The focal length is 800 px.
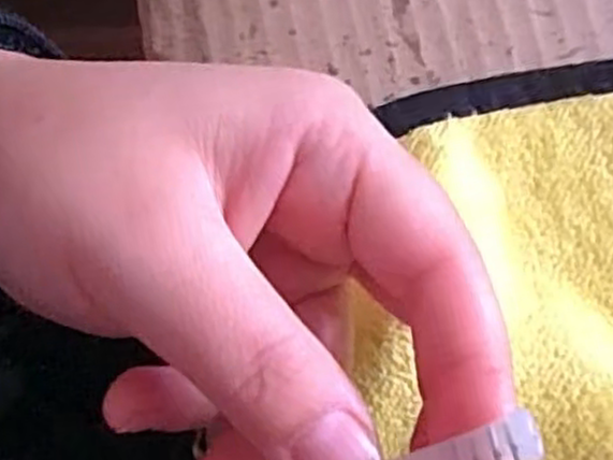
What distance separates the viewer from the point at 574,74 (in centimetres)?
20.9

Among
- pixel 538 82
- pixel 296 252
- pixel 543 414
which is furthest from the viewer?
pixel 538 82

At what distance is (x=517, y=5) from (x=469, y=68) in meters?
0.02

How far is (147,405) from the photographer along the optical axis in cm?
14.2

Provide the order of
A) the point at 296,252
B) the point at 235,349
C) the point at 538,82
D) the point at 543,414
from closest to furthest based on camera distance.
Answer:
the point at 235,349 → the point at 296,252 → the point at 543,414 → the point at 538,82

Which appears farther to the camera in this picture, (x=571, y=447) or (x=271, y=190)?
(x=571, y=447)

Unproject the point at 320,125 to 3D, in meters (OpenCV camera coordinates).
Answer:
(0.002, -0.018, 0.139)

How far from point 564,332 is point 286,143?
9.3 centimetres

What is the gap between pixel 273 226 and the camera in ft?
0.48

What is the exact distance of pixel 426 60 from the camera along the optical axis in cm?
21.3

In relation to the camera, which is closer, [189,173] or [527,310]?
[189,173]

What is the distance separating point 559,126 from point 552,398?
0.07m

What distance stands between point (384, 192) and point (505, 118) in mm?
81

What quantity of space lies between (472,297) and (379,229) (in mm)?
19

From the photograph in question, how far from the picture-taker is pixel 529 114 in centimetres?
20.6

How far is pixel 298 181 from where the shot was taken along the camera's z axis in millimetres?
140

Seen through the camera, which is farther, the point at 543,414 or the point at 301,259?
the point at 543,414

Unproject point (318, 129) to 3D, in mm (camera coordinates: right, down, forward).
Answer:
(2, -17, 139)

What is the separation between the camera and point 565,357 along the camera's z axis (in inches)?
7.39

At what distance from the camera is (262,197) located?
13.9 cm

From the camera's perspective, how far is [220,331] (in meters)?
0.12

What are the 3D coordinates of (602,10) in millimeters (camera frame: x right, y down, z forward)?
(80, -59, 218)
